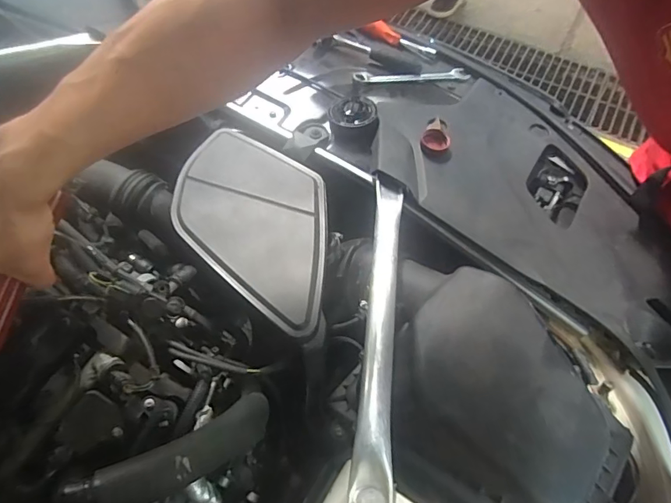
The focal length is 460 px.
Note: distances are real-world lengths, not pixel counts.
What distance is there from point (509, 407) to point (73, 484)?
40.0 cm

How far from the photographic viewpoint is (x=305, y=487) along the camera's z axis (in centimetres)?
85.2

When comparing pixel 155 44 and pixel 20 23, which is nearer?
pixel 155 44

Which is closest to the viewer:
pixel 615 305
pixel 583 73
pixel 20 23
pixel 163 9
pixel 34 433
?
pixel 163 9

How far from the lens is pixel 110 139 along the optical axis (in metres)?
0.35

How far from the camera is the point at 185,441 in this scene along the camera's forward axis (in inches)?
16.99

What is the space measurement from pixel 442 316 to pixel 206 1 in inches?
14.37

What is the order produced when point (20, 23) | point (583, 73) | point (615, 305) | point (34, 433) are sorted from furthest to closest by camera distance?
point (583, 73) → point (20, 23) → point (615, 305) → point (34, 433)

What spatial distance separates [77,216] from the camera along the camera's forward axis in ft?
1.98

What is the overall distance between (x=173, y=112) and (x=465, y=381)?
36.1 cm

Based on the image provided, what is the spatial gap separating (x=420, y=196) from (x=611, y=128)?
1.87 metres

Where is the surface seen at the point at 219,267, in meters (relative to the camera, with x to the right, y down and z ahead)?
(-0.134, 0.018, 0.529)

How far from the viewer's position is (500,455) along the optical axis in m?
0.40

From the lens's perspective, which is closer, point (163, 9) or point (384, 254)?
point (163, 9)

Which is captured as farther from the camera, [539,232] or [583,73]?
[583,73]

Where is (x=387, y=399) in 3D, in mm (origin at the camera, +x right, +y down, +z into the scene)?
(49, 140, 430)

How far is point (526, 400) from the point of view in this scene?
1.452ft

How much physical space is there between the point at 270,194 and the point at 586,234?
1.356ft

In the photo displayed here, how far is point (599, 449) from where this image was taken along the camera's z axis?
431mm

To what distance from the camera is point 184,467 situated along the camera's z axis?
0.42 m

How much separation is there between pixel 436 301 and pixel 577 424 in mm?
177

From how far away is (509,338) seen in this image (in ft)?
1.58

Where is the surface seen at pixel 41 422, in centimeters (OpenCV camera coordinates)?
(-28.7, 16.7, 44.4)
